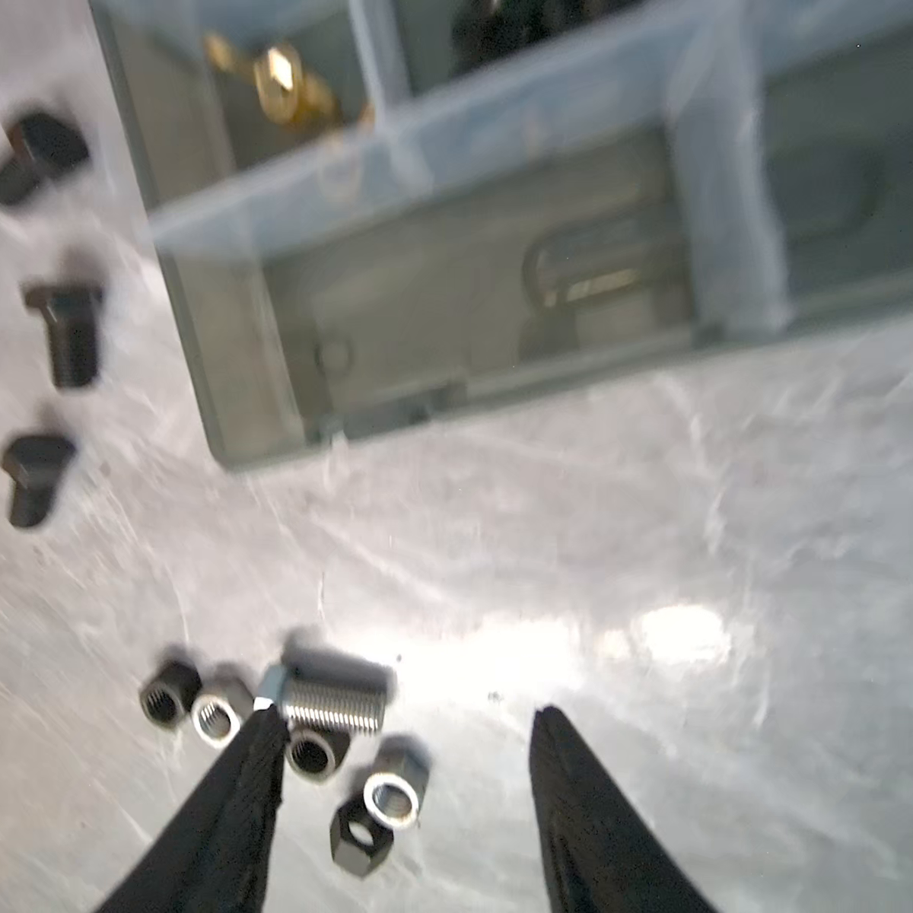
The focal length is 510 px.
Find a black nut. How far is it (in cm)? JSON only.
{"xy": [171, 692], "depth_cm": 22.4}
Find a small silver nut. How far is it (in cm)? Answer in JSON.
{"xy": [394, 787], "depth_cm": 20.8}
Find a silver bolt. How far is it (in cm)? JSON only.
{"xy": [338, 708], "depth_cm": 20.2}
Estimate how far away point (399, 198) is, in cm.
16.3
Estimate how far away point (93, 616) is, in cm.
24.7
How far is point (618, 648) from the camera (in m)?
0.184
